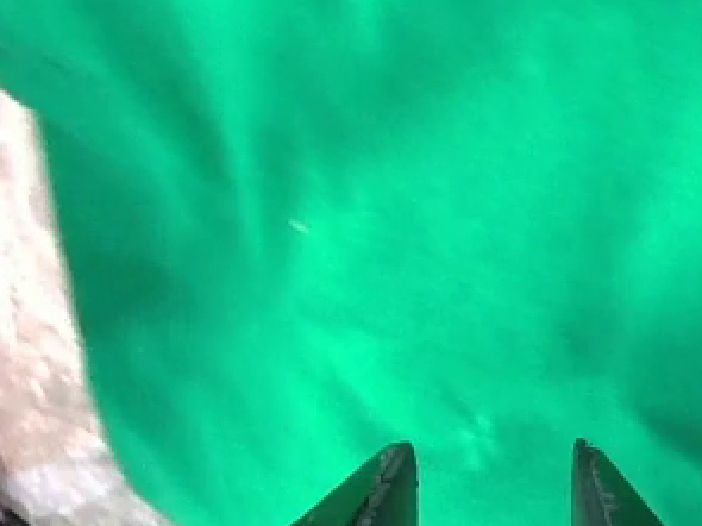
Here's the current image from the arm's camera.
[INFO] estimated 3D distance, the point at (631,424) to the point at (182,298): 5.2 in
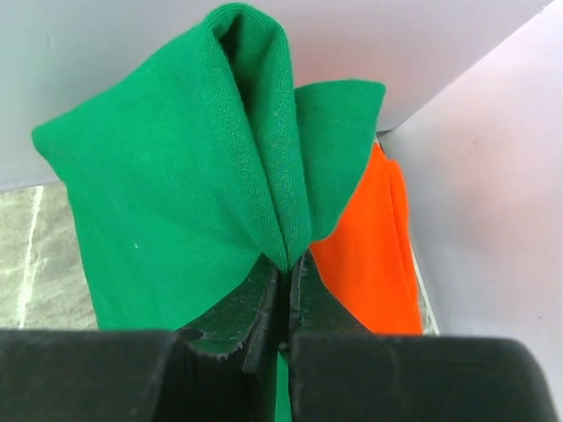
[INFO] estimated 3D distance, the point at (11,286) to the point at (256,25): 12.2 in
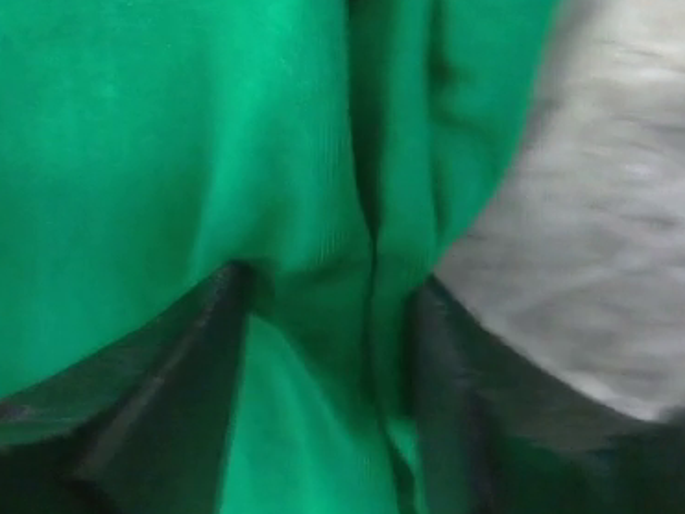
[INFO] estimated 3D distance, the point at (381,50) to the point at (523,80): 1.0 in
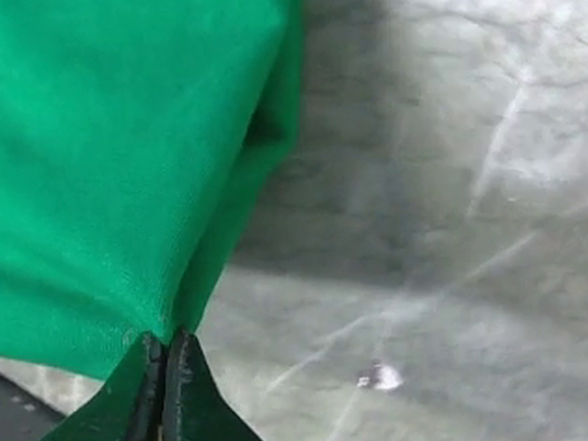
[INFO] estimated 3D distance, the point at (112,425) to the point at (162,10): 5.6 in
